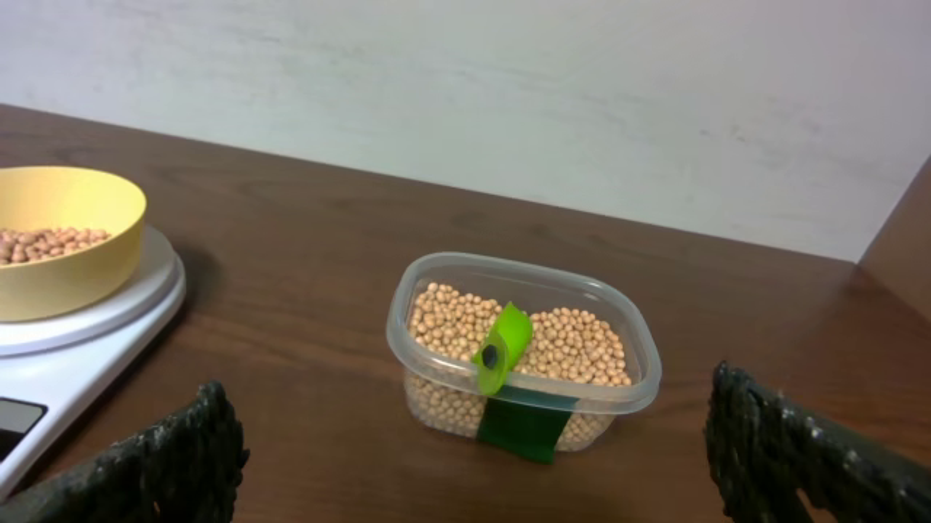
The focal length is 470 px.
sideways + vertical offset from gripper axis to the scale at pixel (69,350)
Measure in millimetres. 222 mm left, 86 mm down
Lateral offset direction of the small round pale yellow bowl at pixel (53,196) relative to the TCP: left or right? Left
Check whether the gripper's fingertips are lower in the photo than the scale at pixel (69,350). Yes
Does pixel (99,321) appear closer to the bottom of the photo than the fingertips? No
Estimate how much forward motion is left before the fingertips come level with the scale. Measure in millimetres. 145 mm
